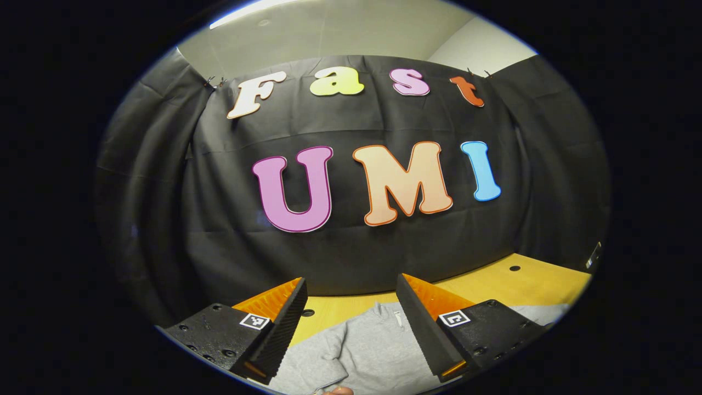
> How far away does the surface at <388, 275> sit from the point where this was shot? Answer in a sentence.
The distance from the camera to the surface at <388, 275> comes out to 58.1 centimeters.
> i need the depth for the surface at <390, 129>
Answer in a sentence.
The photo places the surface at <390, 129> at a depth of 59.3 centimeters.
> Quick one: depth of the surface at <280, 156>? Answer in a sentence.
Seen from the camera, the surface at <280, 156> lies at a depth of 58.0 centimeters.
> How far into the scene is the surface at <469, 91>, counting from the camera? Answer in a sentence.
Looking through the camera, the surface at <469, 91> is about 58.7 centimeters away.
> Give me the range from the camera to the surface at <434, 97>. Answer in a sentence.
The range from the camera to the surface at <434, 97> is 59.7 centimeters.
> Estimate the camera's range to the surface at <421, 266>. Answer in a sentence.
The camera sees the surface at <421, 266> at a depth of 58.8 centimeters.
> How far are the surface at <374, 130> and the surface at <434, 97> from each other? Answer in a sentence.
The distance separating the surface at <374, 130> and the surface at <434, 97> is roughly 37.1 centimeters.
